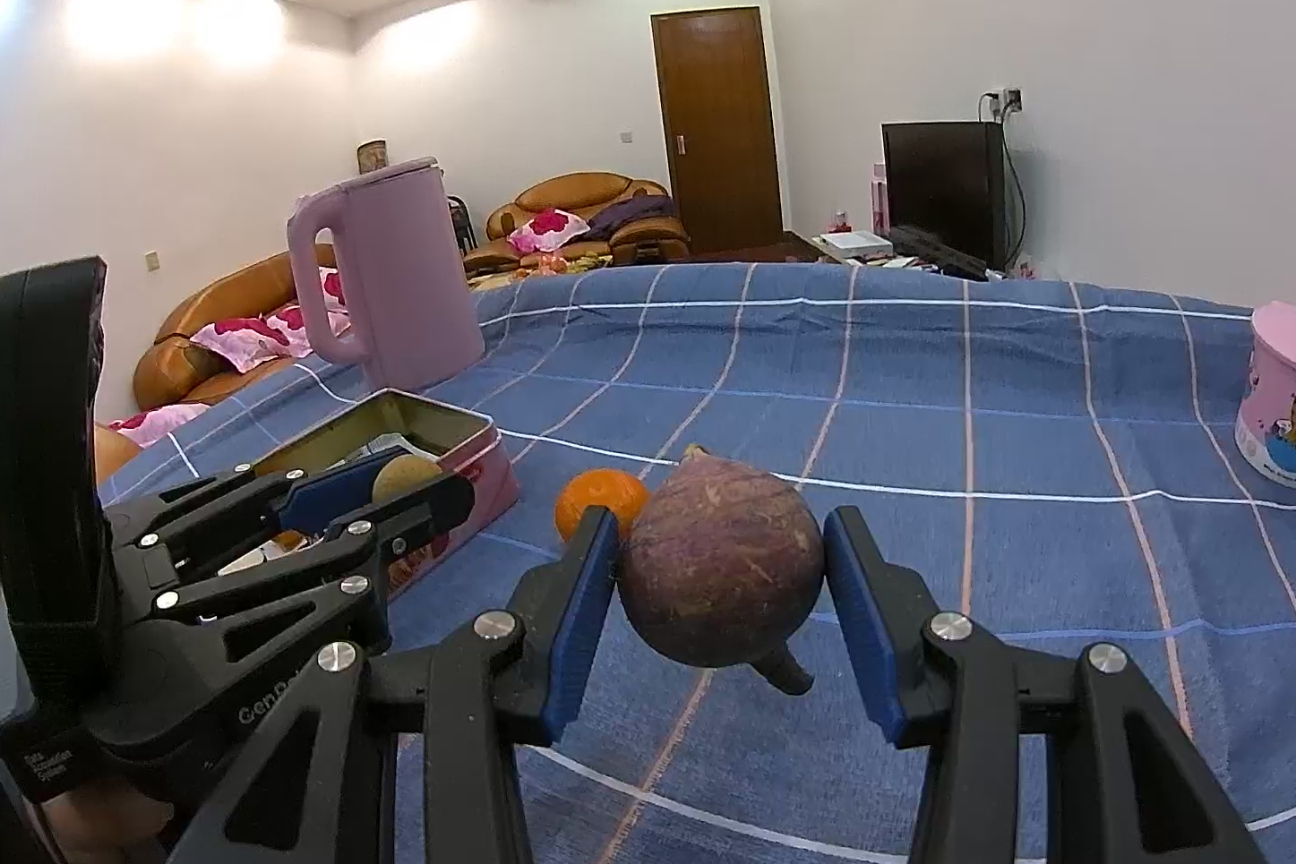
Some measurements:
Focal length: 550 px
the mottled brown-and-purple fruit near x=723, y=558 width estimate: 40 millimetres.
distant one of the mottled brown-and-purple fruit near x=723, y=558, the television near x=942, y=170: The television.
